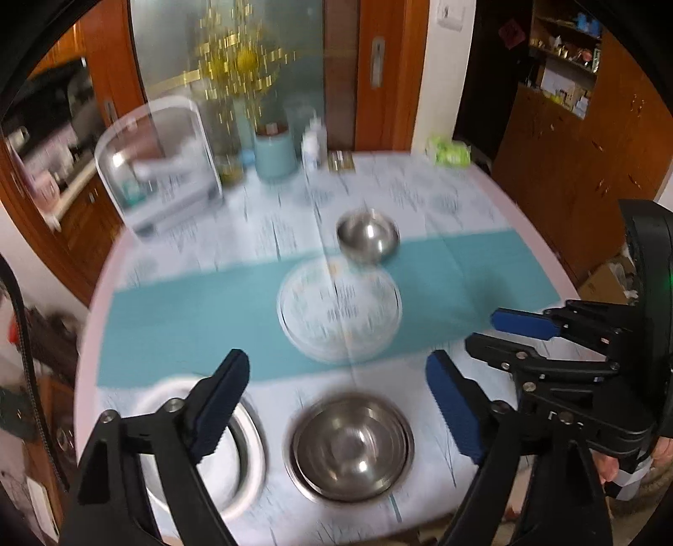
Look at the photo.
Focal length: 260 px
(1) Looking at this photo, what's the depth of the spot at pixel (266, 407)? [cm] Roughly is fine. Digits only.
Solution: 32
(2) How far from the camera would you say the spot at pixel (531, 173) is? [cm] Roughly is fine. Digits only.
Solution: 142
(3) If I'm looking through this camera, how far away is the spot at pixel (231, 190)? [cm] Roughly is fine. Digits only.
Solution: 61
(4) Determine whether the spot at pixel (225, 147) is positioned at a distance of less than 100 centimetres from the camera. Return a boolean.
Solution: True
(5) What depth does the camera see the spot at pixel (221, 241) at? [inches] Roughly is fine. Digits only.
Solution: 20
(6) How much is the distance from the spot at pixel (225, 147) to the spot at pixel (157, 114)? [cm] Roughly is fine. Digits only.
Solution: 30
